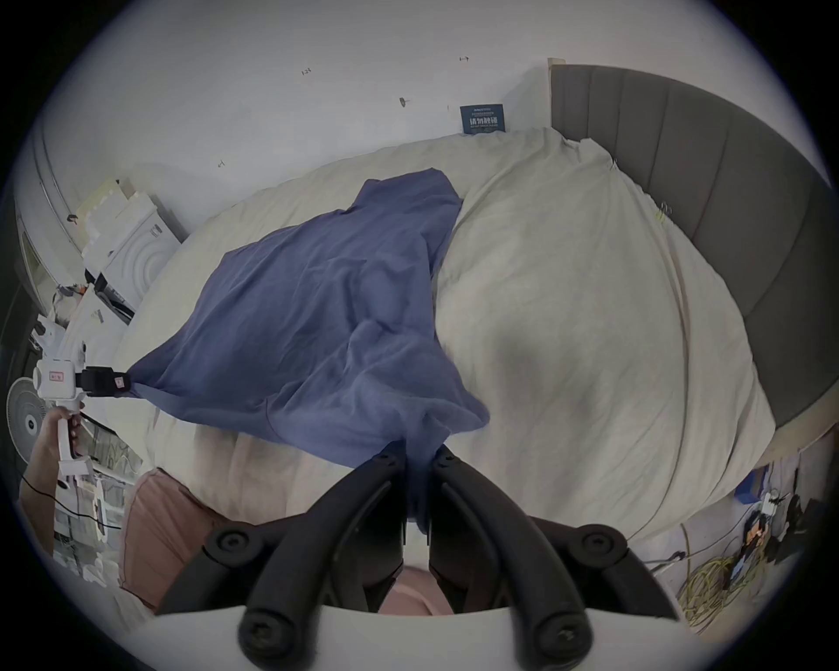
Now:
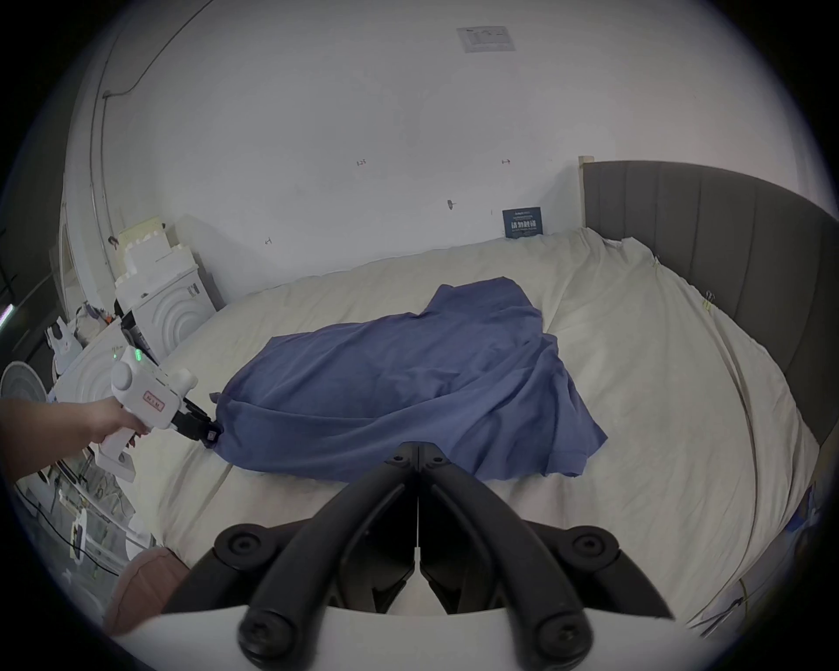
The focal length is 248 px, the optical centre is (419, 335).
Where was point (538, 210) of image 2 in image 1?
[500, 107]
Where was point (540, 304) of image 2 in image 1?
[465, 194]
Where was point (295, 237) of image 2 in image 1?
[246, 154]
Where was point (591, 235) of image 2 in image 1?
[552, 134]
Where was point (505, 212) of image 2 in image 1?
[463, 109]
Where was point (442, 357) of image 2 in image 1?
[358, 246]
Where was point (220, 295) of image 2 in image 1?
[183, 227]
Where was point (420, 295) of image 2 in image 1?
[354, 191]
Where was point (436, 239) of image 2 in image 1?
[389, 136]
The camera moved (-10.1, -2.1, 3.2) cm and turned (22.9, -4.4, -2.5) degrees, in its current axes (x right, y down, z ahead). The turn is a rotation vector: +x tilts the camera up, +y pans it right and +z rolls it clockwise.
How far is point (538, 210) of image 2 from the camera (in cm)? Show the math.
Same point in image 1: (500, 107)
Lens distortion: too large to triangulate
Depth ~ 92.3 cm
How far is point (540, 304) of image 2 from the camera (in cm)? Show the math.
Same point in image 1: (465, 194)
Lens distortion: too large to triangulate
Depth ~ 43.1 cm
